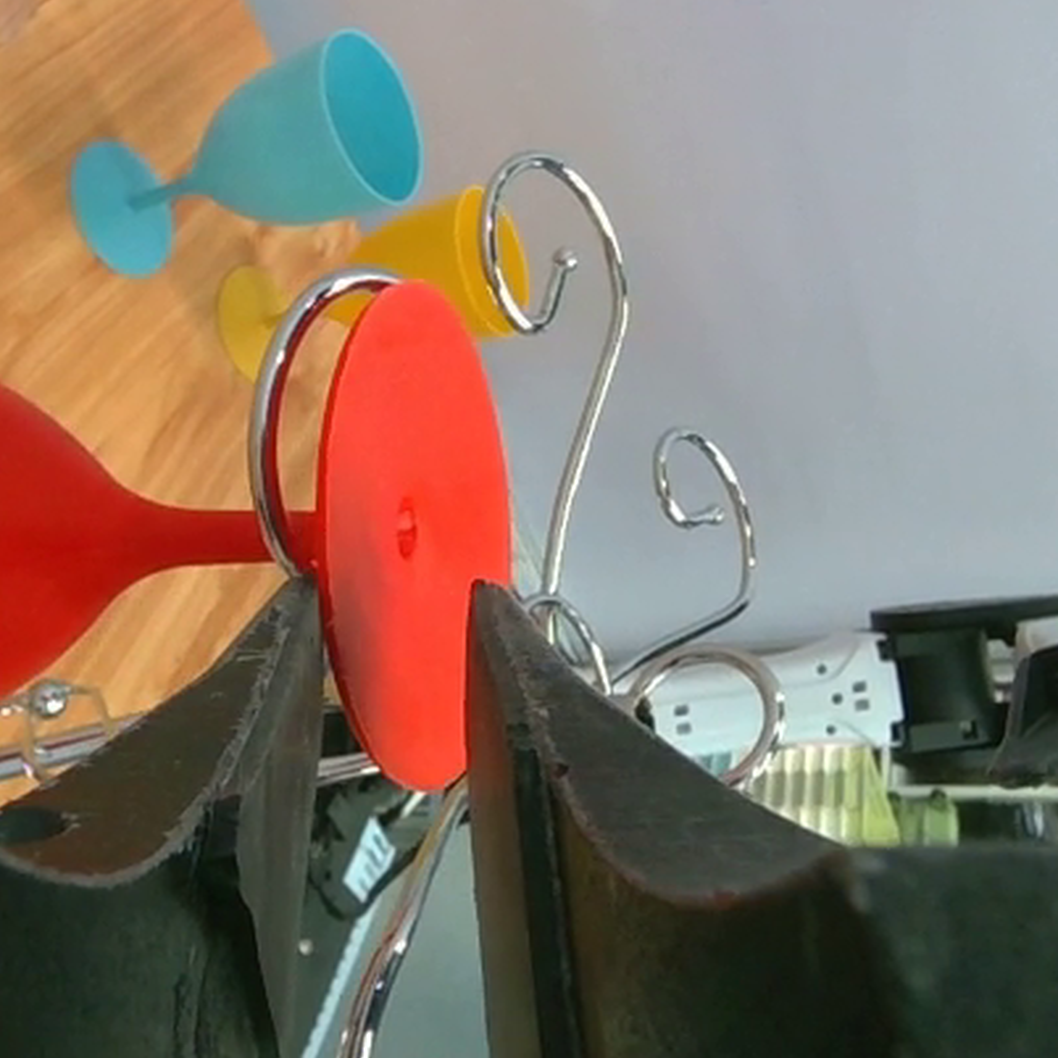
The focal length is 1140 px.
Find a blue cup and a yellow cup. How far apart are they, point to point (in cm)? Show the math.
Blue cup: at (309, 159), depth ≈ 52.2 cm
Yellow cup: at (425, 243), depth ≈ 61.3 cm
Gap in the image plane ≈ 5.9 cm
Depth gap = 61.3 - 52.2 = 9.1 cm
Total distance = √(gap in the image plane² + depth gap²) = √(5.9² + 9.1²) = 10.8 cm
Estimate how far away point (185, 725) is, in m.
0.092
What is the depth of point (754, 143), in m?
0.736
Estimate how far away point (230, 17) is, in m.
0.734
